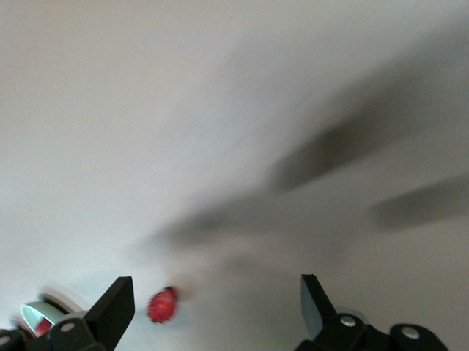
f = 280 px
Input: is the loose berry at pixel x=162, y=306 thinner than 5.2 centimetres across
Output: yes
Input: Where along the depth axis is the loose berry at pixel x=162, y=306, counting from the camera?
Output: 0.307 metres
